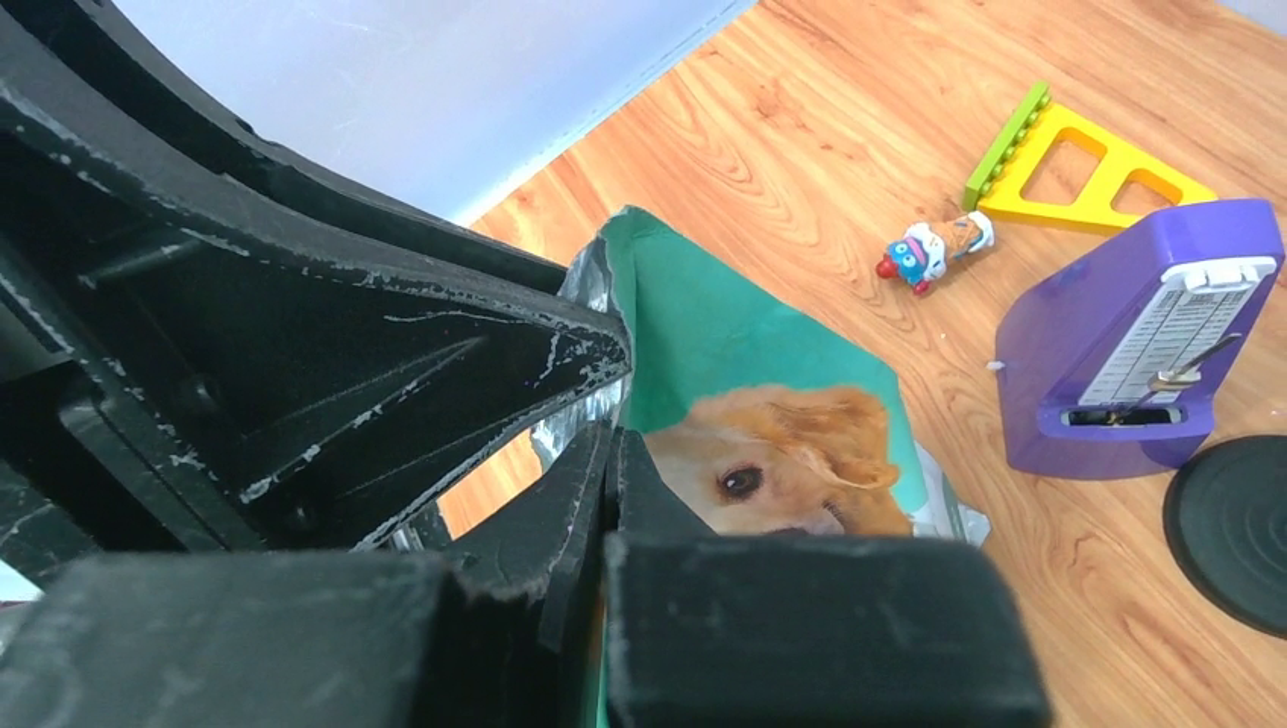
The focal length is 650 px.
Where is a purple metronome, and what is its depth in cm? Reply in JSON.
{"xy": [1123, 332], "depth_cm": 28.6}
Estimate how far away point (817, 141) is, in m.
0.54
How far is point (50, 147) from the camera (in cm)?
7.1
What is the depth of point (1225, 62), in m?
0.45
